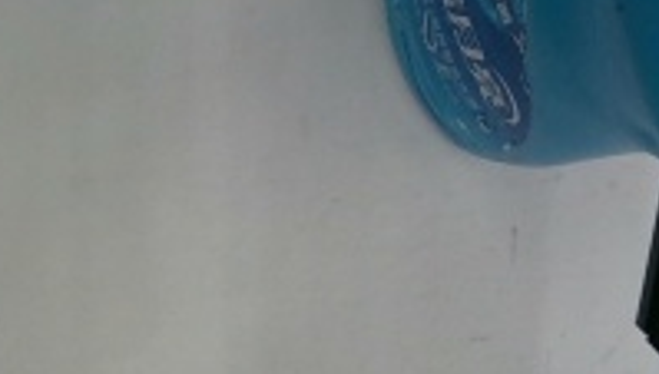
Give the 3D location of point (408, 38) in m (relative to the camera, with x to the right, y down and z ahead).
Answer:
(0.027, -0.052, 0.255)

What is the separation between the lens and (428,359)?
0.297 meters

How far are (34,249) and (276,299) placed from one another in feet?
0.317

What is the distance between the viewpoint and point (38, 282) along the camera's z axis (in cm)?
27.1

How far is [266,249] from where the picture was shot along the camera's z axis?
28.3 cm

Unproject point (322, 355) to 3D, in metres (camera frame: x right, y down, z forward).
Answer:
(-0.004, 0.067, 0.291)

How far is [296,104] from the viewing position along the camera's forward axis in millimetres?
280

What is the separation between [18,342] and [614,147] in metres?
0.222

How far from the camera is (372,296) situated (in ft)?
0.957

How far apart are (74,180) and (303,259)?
0.094 m

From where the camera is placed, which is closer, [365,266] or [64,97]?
[64,97]

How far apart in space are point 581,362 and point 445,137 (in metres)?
0.106

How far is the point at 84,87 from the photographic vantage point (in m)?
0.267

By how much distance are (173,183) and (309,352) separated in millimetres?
86

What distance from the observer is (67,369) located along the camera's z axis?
0.906 ft

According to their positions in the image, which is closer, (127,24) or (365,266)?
(127,24)

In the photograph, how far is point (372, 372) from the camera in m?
0.295

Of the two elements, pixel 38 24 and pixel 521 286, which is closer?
pixel 38 24

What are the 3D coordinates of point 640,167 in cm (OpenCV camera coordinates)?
(12.1, -0.8, 30.2)

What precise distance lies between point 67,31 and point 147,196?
71 mm

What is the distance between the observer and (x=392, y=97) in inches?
11.22
